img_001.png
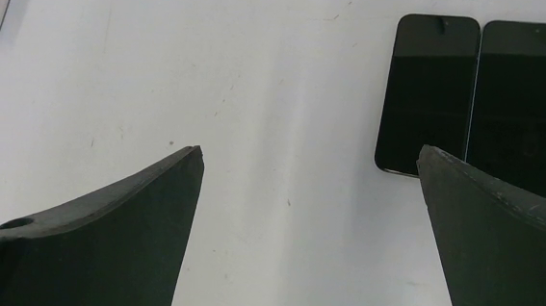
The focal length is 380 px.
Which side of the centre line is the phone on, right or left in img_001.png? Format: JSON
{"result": "right"}
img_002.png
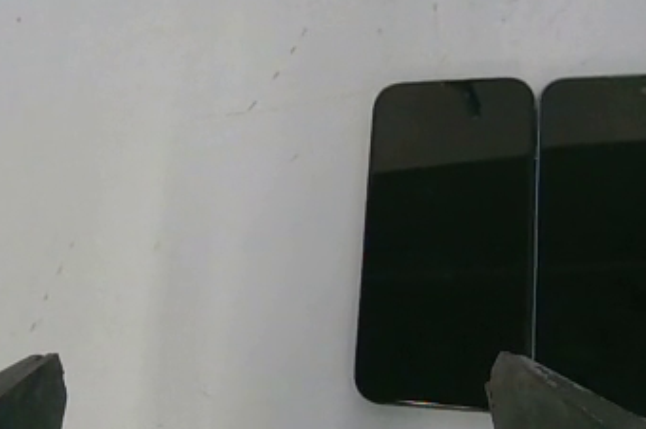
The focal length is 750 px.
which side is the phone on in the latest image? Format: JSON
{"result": "right"}
